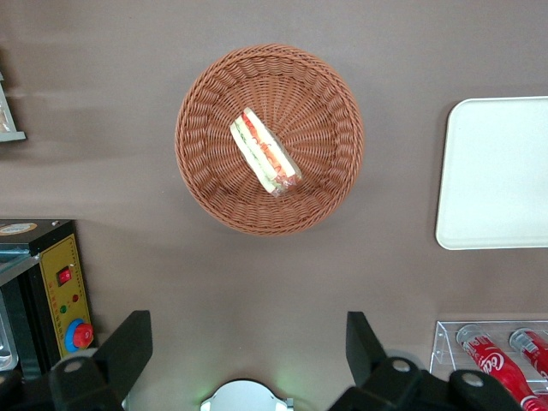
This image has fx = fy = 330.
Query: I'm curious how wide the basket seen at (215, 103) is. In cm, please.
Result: 29.0 centimeters
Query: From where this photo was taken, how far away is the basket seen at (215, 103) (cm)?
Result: 53.4 centimeters
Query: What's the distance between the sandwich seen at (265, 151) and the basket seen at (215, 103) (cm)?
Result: 13.3 centimeters
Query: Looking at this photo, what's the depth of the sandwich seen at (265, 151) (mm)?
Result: 477 millimeters
